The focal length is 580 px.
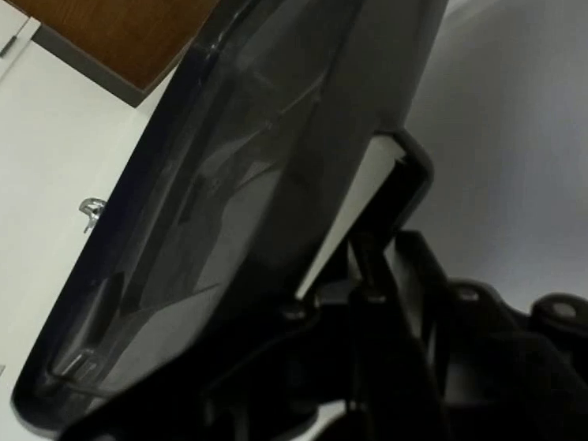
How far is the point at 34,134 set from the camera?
2702 millimetres

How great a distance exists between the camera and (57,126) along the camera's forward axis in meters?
2.78

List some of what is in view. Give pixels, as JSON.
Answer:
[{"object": "handle", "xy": [420, 168]}]

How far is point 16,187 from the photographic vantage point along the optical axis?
2581 mm

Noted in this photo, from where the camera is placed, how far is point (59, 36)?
113.19 inches

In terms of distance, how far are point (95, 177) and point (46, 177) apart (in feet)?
0.75

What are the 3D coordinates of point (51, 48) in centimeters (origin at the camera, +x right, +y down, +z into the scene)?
(-121.0, -85.9, 283.5)

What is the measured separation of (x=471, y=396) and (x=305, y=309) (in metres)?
0.04

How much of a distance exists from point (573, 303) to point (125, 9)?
281.5 centimetres

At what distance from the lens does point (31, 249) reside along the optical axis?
253.7cm

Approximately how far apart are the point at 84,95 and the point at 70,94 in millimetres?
67

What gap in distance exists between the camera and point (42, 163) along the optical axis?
105.85 inches

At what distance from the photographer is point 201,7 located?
248.8 cm

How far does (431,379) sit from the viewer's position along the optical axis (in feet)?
0.31

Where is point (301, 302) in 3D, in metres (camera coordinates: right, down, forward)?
(0.002, 0.018, 0.125)
